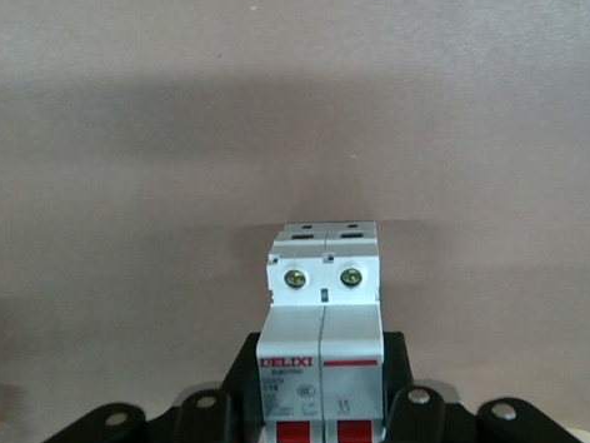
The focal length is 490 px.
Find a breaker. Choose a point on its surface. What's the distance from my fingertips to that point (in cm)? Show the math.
Where the fingertips would meet: at (324, 358), depth ≈ 16.4 cm
Breaker: at (321, 342), depth ≈ 14.0 cm
Ahead = object depth - fingertip depth = 14.0 - 16.4 = -2.4 cm
Right of the fingertips ≈ 0.1 cm
Down from the fingertips ≈ -1.3 cm
Distance = √(ahead² + right² + down²) = √((-2.4)² + 0.1² + (-1.3)²) = 2.7 cm
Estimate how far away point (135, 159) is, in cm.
18.5
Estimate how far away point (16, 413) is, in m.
0.211
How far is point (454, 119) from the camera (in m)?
0.181
